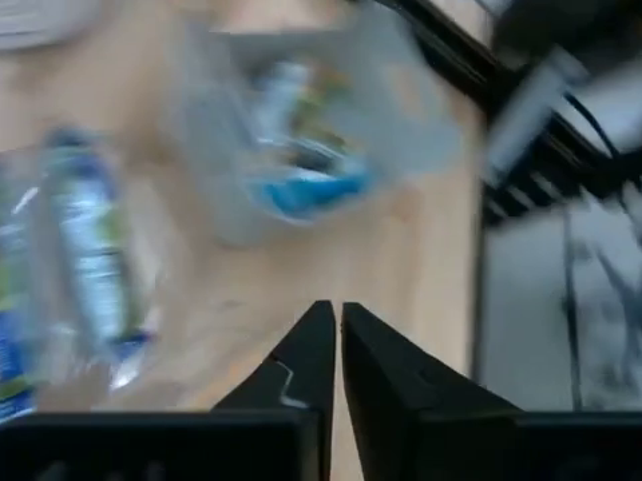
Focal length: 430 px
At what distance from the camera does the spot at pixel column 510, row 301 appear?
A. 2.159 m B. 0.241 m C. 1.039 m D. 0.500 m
D. 0.500 m
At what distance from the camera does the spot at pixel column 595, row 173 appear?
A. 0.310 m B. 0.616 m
B. 0.616 m
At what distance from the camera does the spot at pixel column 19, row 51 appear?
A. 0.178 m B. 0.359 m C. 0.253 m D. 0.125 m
C. 0.253 m
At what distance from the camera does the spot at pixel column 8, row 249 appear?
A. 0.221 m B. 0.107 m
A. 0.221 m
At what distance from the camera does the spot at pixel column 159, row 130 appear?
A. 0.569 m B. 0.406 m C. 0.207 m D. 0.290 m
D. 0.290 m
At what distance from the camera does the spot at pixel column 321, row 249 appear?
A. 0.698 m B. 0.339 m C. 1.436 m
B. 0.339 m
